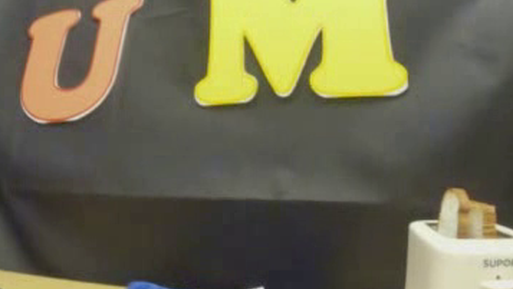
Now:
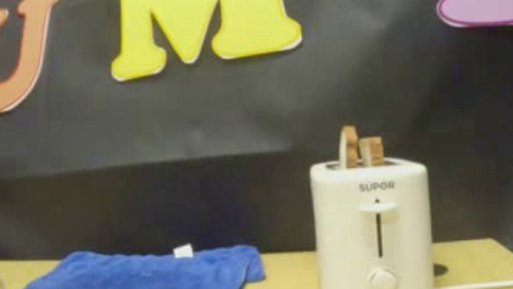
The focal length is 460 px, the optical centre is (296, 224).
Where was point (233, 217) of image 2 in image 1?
[312, 263]
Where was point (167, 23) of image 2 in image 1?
[261, 50]
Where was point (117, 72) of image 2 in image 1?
[200, 95]
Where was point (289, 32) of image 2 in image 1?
[395, 77]
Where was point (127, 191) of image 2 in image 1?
[200, 224]
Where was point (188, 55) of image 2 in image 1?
[283, 87]
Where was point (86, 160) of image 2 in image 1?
[159, 185]
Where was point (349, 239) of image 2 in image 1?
out of view
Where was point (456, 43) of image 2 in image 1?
out of view
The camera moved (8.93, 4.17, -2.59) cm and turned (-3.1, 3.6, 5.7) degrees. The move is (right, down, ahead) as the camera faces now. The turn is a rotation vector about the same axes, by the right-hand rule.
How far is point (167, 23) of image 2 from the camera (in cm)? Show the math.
Same point in image 1: (261, 50)
Lens distortion: too large to triangulate
Estimated depth ≈ 71.2 cm
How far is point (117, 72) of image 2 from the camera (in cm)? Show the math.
Same point in image 1: (200, 95)
Lens distortion: too large to triangulate
Estimated depth ≈ 74.8 cm
